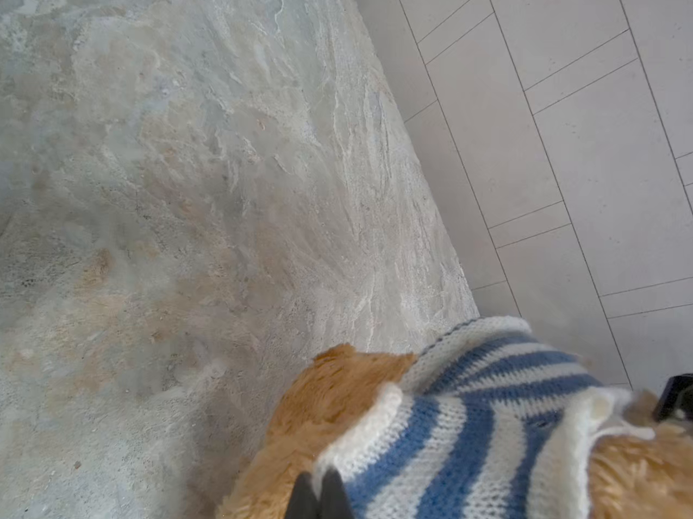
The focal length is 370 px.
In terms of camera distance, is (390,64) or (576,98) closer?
(576,98)

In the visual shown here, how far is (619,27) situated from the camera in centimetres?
54.7

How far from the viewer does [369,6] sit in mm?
711

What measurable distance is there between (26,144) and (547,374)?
1.061 ft

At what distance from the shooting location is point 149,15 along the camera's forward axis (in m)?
0.333

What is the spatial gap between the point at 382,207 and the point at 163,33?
324mm

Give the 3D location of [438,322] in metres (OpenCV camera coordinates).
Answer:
(0.138, 0.094, 0.568)

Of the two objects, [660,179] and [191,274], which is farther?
[660,179]

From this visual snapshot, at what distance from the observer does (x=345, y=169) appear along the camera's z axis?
495 mm

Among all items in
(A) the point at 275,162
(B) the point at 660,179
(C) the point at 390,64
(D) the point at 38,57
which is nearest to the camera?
(D) the point at 38,57

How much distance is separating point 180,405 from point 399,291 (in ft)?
1.071

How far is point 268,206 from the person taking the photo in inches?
14.74

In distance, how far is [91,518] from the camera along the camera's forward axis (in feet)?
0.653

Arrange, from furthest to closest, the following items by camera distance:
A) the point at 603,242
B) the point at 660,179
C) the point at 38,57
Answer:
1. the point at 603,242
2. the point at 660,179
3. the point at 38,57

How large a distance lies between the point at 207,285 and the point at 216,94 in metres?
0.186

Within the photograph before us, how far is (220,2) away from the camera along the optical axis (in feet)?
1.329

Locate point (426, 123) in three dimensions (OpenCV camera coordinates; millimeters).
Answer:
(145, -236, 715)

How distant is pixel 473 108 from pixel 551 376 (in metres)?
0.611

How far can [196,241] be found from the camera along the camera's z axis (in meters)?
0.303

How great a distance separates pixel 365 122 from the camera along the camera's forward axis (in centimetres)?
56.6

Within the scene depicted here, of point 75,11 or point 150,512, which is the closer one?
point 150,512

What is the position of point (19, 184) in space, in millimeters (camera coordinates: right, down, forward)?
(-212, -46, 221)

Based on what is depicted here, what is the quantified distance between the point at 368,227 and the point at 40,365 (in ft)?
1.236
